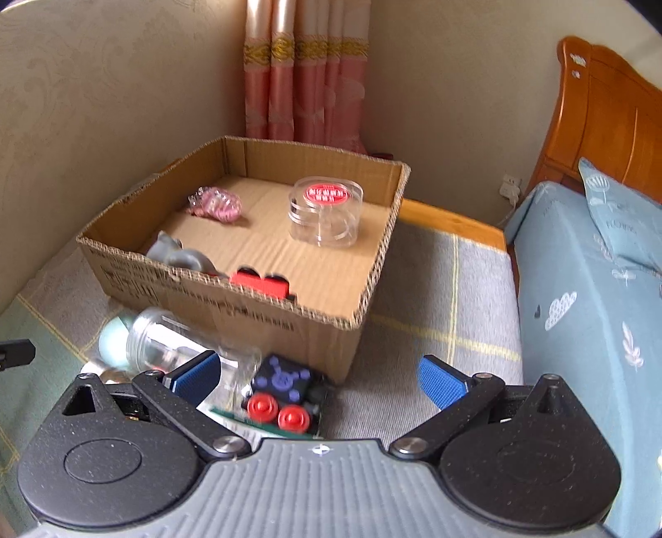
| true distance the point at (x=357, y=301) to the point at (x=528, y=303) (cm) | 76.7 |
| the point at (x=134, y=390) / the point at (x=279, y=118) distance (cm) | 63.9 |
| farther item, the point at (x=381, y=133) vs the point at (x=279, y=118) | point at (x=381, y=133) |
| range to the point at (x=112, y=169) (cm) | 36.4 |
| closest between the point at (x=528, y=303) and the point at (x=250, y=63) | point at (x=250, y=63) |
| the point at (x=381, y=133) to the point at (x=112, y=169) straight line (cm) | 104.1 |
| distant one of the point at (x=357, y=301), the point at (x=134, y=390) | point at (x=357, y=301) |
